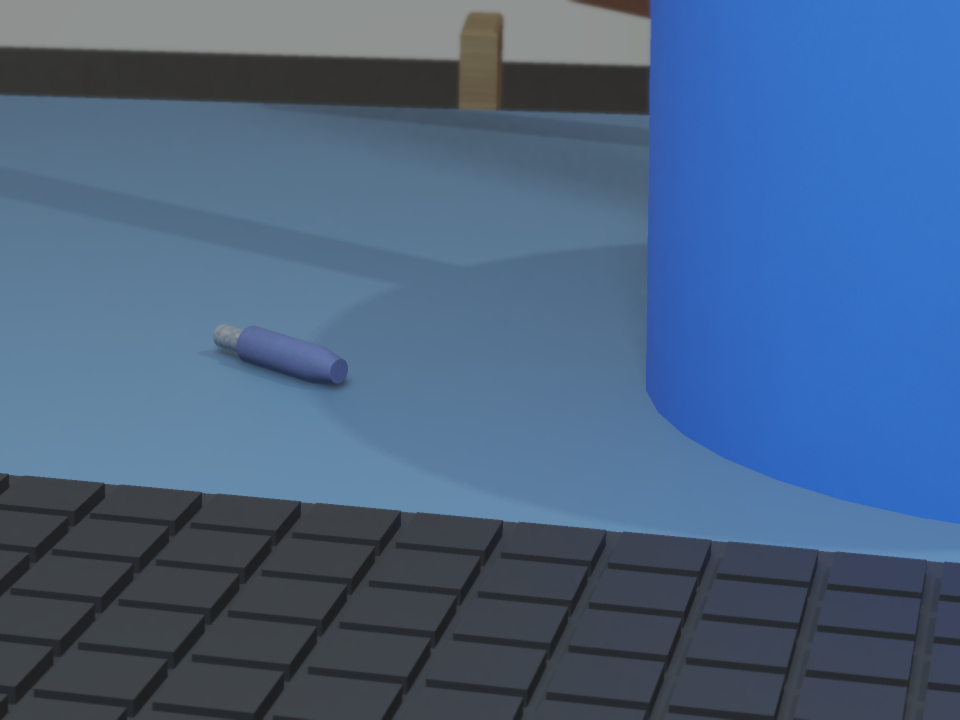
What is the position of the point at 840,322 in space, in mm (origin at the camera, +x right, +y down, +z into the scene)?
(73, -8, 534)

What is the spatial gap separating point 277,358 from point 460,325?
0.211 ft

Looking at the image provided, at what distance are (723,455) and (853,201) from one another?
0.233 feet

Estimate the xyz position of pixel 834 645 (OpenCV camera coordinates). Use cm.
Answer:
(5.7, 4.6, 42.6)

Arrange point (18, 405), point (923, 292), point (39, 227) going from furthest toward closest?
point (39, 227) > point (18, 405) > point (923, 292)

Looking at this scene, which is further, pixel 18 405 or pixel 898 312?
pixel 18 405

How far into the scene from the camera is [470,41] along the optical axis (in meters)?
2.564

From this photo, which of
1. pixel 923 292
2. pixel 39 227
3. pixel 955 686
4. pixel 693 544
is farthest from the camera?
pixel 39 227

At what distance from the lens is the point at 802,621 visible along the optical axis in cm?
44.3

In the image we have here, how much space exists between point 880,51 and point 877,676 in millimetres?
148

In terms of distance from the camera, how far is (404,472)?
1.821 feet

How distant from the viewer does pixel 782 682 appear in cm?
41.2

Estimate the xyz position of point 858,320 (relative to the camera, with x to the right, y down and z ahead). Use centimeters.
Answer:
(7.6, -0.8, 53.1)

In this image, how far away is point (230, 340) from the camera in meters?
0.629

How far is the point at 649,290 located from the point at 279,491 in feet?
0.359

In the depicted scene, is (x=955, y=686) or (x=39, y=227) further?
(x=39, y=227)

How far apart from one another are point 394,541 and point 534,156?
39.3 cm

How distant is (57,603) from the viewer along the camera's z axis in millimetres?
437

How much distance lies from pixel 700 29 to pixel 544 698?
0.190 metres

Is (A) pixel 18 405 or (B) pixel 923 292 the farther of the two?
(A) pixel 18 405

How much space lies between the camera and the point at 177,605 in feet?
1.435

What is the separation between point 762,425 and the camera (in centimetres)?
55.6

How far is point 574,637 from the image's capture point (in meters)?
0.427
